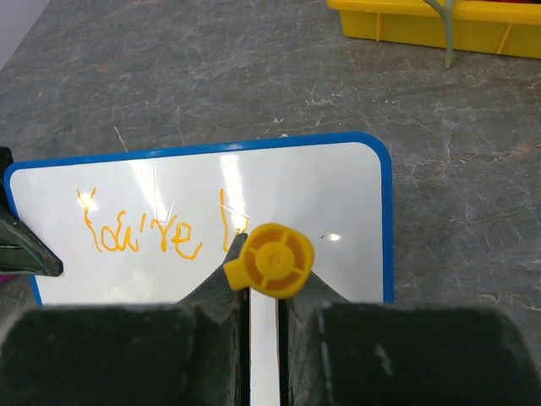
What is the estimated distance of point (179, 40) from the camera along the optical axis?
50.6 centimetres

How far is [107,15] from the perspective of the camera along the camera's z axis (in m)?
0.594

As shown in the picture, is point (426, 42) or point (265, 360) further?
point (426, 42)

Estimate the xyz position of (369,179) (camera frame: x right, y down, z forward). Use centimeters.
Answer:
(5.7, -1.4, 18.8)

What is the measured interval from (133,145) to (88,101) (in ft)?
0.468

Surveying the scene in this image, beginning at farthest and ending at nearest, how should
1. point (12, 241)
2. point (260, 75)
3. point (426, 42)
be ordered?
point (260, 75) > point (426, 42) > point (12, 241)

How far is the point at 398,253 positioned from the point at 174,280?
195 mm

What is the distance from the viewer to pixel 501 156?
305 millimetres

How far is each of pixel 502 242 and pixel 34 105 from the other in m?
0.681

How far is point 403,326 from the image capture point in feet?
0.108

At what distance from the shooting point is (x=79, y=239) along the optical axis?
0.865 ft

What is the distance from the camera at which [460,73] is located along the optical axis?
35.1 cm

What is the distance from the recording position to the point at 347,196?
0.637 feet

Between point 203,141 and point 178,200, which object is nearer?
point 178,200

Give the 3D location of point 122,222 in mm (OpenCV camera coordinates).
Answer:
(-110, 14, 247)

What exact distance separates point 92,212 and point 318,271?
0.177m

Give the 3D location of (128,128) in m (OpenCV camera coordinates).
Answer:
(-0.196, -0.105, 0.460)

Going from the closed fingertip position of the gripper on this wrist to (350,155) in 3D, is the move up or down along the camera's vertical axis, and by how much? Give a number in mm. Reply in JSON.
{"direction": "up", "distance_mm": 46}

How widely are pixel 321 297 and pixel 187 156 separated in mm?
161

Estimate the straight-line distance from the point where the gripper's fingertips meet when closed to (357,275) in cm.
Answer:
8.2

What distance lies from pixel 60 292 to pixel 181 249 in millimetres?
133

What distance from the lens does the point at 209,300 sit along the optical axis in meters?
0.081

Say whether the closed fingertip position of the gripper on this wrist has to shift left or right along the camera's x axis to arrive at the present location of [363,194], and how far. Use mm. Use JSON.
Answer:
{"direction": "right", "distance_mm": 57}

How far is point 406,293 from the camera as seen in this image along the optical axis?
0.927 feet

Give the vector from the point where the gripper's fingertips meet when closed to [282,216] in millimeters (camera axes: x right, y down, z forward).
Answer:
(11, -10, 60)

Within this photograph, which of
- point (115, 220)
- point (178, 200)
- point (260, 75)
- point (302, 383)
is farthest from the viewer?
point (260, 75)
